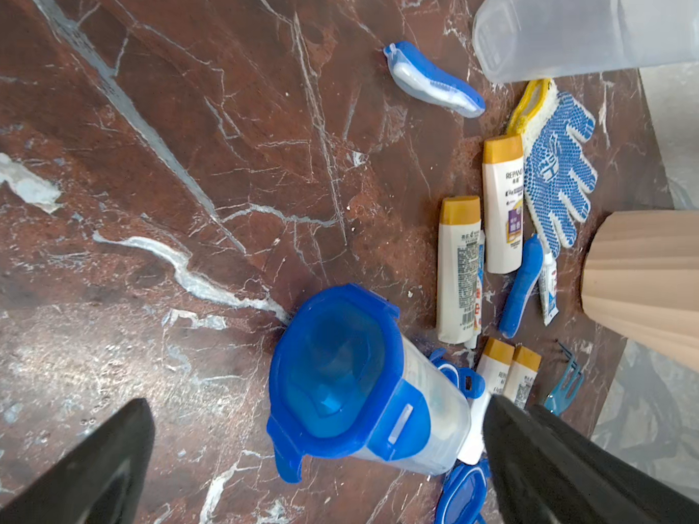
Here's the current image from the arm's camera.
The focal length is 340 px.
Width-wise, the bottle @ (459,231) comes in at 1.3 inches.
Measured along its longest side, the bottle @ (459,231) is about 4.7 inches.
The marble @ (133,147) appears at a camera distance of 6.6 inches.
